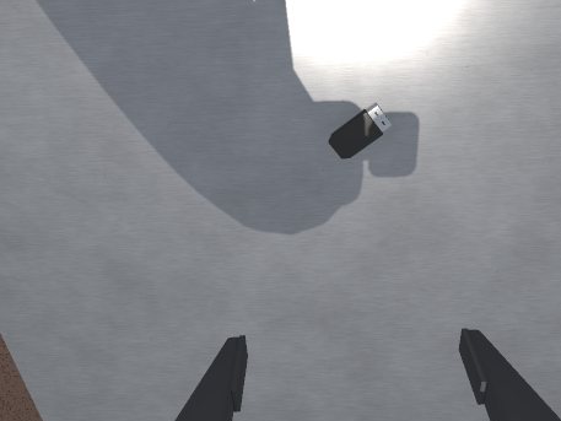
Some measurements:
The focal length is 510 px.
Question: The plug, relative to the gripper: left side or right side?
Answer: right

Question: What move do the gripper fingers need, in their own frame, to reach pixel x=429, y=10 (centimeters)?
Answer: right 7.3; up 6.6; forward 27.3

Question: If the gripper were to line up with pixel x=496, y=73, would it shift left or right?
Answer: right

